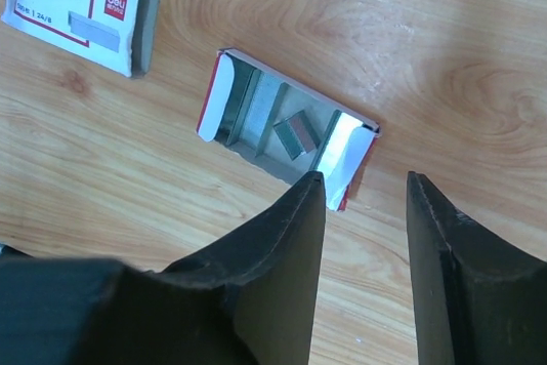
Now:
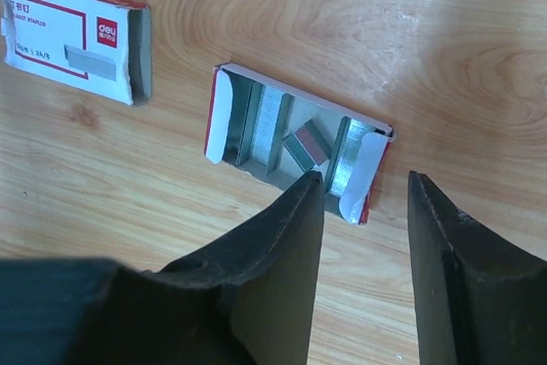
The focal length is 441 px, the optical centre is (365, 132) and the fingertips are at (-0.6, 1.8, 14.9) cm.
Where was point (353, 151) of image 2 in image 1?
[340, 143]
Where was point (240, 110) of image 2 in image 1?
[237, 94]
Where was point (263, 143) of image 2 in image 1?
[254, 126]
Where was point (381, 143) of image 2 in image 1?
[368, 138]
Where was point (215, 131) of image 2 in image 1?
[210, 112]
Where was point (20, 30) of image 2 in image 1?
out of view
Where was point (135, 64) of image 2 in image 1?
[138, 38]
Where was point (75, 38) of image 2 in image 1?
[81, 6]
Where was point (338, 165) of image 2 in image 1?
[324, 155]
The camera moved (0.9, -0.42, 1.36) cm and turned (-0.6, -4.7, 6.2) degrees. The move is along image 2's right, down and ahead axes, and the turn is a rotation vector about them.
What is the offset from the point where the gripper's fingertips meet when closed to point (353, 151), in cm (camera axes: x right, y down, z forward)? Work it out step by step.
In image 1: (340, 143)
Lens distortion: small
Without the rotation = (340, 143) rotated by (0.6, 4.7, -6.2) degrees = (377, 139)
Parallax in x = 377 - 353 = 24 px
Pixels from centre = 377 - 365 = 12 px
Depth = (focal length * move right - pixels from centre * move ahead) / parallax = (441 * 0.9 - 12 * 1.36) / 24 = (396.9 - 16.32) / 24 = 380.58 / 24 = 15.9 cm
Right of the camera = (x - centre x) * depth / focal length = (353 - 365) * 15.9 / 441 = -0.4 cm
Down from the camera = (y - centre y) * depth / focal length = (151 - 132) * 15.9 / 441 = 0.7 cm
Offset = (right, down, depth) - fingertips = (-0.4, 0.7, 15.9) - (-0.6, 1.8, 14.9) = (0.2, -1.1, 1.0) cm
Between the fingers? maybe
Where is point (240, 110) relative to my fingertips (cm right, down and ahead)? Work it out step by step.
In image 1: (237, 94)
Lens distortion: small
Without the rotation = (237, 94) rotated by (0.6, 4.7, -6.2) degrees = (272, 102)
Parallax in x = 272 - 240 = 32 px
Pixels from centre = 272 - 365 = -93 px
Depth = (focal length * move right - pixels from centre * move ahead) / parallax = (441 * 0.9 - (-93) * 1.36) / 32 = (396.9 - (-126.48)) / 32 = 523.38 / 32 = 16.4 cm
Right of the camera = (x - centre x) * depth / focal length = (240 - 365) * 16.4 / 441 = -4.6 cm
Down from the camera = (y - centre y) * depth / focal length = (110 - 132) * 16.4 / 441 = -0.8 cm
Offset = (right, down, depth) - fingertips = (-4.6, -0.8, 16.4) - (-0.6, 1.8, 14.9) = (-4.0, -2.6, 1.5) cm
Between the fingers? no
